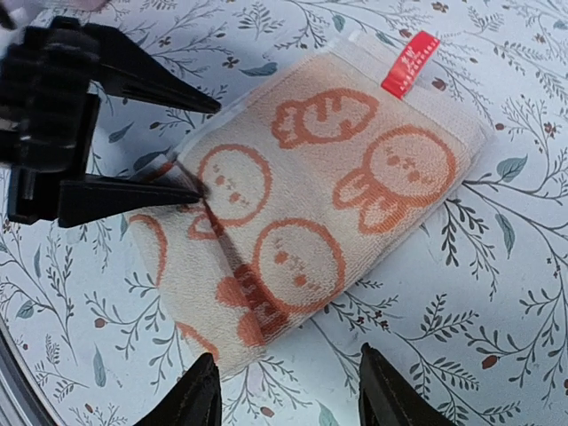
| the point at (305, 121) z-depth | 172 mm |
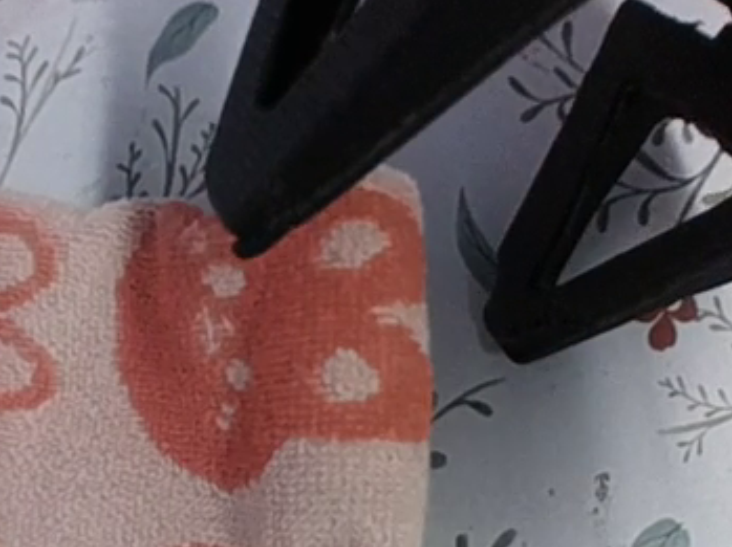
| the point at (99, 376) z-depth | 114 mm |
